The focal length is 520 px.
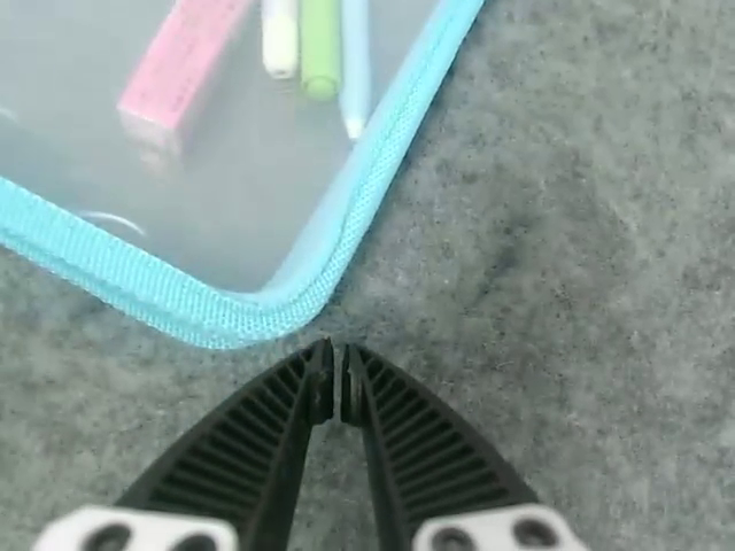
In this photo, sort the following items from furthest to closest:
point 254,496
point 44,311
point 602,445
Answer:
point 602,445, point 44,311, point 254,496

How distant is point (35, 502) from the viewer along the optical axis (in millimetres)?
127

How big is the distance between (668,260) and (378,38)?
12.3cm

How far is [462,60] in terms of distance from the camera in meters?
0.177

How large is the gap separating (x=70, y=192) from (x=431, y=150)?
10.6 centimetres

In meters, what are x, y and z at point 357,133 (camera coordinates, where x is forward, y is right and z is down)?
(0.164, -0.006, -0.045)

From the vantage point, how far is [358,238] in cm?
15.1

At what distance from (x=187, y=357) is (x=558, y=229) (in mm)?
121

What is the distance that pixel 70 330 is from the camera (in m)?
0.136

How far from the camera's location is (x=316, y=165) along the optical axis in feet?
0.519

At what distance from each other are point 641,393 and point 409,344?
0.254 feet

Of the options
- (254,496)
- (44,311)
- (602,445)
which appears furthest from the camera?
(602,445)

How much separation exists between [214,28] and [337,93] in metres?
0.042

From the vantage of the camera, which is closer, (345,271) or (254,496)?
(254,496)

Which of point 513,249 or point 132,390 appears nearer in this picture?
point 132,390

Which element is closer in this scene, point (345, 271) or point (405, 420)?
point (405, 420)

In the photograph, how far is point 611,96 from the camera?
185mm

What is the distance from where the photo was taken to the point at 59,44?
0.499ft

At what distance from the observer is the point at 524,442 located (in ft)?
0.509

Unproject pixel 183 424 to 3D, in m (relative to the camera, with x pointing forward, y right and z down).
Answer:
(0.137, -0.051, 0.039)

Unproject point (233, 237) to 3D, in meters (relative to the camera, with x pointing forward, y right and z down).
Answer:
(0.147, -0.041, -0.011)

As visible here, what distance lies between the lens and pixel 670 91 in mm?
191
